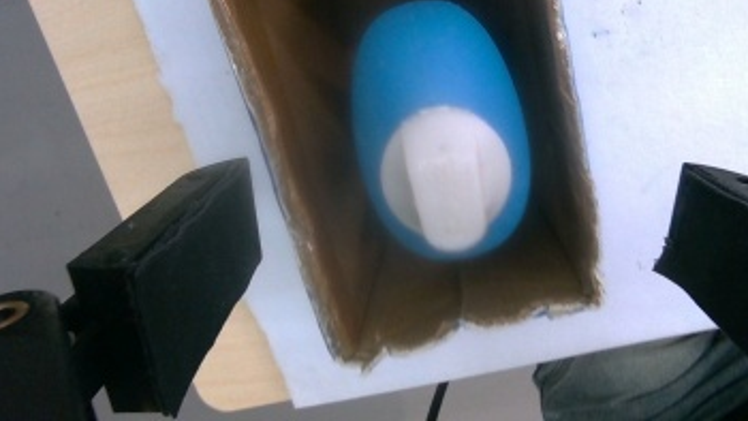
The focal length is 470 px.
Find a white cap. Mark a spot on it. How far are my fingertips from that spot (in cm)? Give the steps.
Where the fingertips would meet: at (454, 195), depth ≈ 11.4 cm
White cap: at (447, 165), depth ≈ 10.8 cm
Ahead = object depth − fingertip depth = 10.8 − 11.4 = -0.6 cm
Right of the fingertips ≈ -0.2 cm
Down from the fingertips ≈ -0.7 cm
Distance = √(ahead² + right² + down²) = √((-0.6)² + (-0.2)² + (-0.7)²) = 0.9 cm
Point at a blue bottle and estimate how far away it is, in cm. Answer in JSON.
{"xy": [439, 118], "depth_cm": 11.4}
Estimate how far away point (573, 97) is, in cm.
13.8
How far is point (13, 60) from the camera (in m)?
1.036
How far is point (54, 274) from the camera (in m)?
1.147
